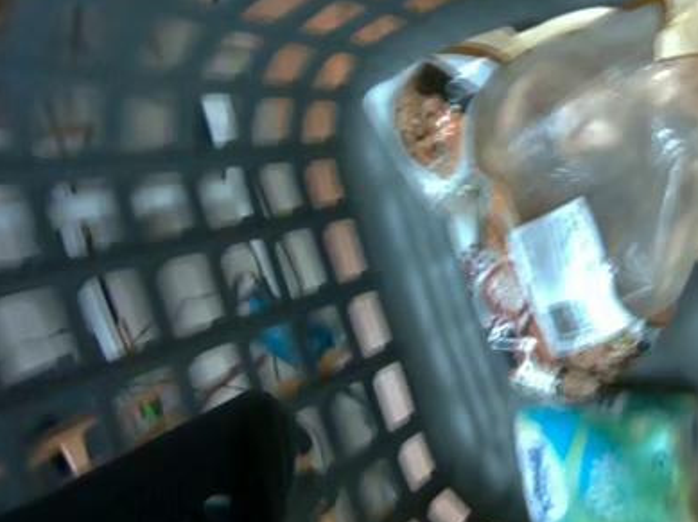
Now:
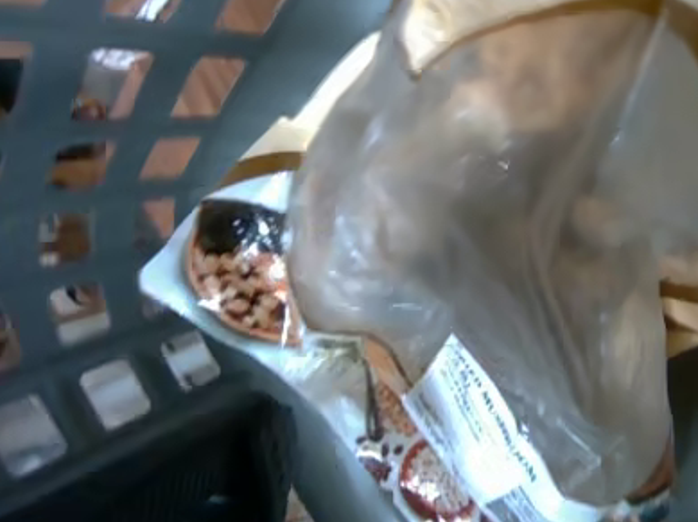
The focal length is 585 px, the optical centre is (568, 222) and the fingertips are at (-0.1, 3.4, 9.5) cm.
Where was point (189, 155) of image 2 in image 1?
[389, 30]
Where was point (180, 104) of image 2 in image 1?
out of view
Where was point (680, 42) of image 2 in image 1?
out of view
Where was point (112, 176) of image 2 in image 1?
[342, 26]
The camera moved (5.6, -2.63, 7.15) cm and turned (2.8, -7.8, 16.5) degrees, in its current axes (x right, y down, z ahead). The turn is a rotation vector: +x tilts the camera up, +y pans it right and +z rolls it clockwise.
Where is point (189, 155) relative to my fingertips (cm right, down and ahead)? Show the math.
Same point in image 1: (389, 30)
Lens distortion: small
Corrected for the turn = (389, 30) rotated by (-2.8, 7.8, -16.5) degrees = (433, 112)
Parallax in x = 433 − 189 = 244 px
Pixels from centre = 433 − 568 = -135 px
Depth = (focal length × move right − pixels from centre × move ahead) ÷ parallax = (585 × 5.6 − (-135) × 7.15) ÷ 244 = (3276 − (-965.25)) ÷ 244 = 4241.25 ÷ 244 = 17.4 cm
Right of the camera = (x − centre x) × depth ÷ focal length = (189 − 568) × 17.4 ÷ 585 = -11.3 cm
Down from the camera = (y − centre y) × depth ÷ focal length = (155 − 222) × 17.4 ÷ 585 = -2.0 cm
From the fingertips = (right, down, depth) − fingertips = (-11.3, -2.0, 17.4) − (-0.1, 3.4, 9.5) = (-11.2, -5.4, 7.9) cm
Would the fingertips close on that exact spot? no
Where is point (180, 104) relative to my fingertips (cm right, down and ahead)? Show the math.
Same point in image 1: out of view, so can't triangulate
Depth by eye ≈ 15.2 cm
Right of the camera = (x − centre x) × depth ÷ focal length = (180 − 568) × 15.2 ÷ 585 = -10.1 cm
Down from the camera = (y − centre y) × depth ÷ focal length = (104 − 222) × 15.2 ÷ 585 = -3.1 cm
From the fingertips = (right, down, depth) − fingertips = (-10.1, -3.1, 15.2) − (-0.1, 3.4, 9.5) = (-10.0, -6.5, 5.7) cm
Would the fingertips close on that exact spot? no
